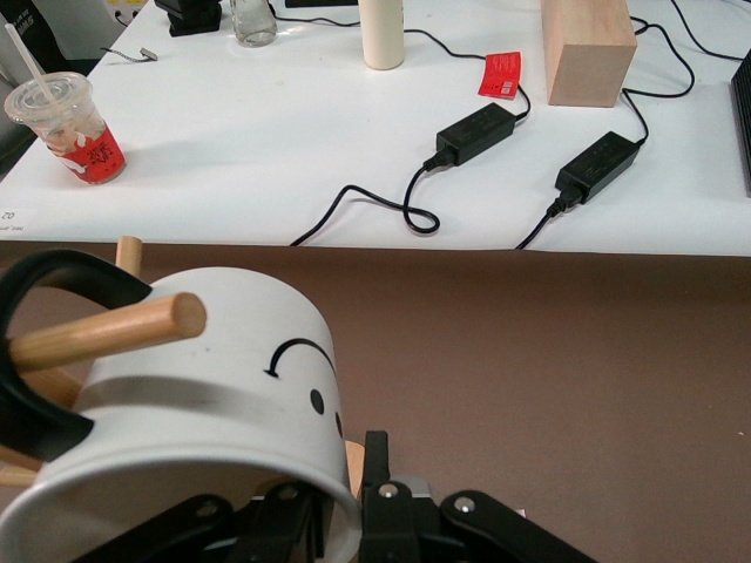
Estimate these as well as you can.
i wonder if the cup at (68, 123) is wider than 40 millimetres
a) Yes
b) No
a) Yes
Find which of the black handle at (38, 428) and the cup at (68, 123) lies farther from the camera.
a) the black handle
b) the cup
b) the cup
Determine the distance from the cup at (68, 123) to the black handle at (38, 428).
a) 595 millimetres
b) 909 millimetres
a) 595 millimetres
